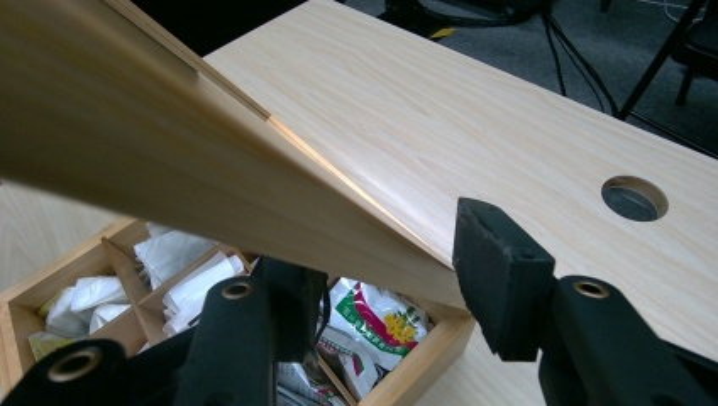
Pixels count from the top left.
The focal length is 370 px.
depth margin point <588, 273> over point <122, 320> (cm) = 5.2
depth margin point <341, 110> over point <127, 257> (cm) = 15.5
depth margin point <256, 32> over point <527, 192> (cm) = 23.6
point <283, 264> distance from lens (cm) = 7.5
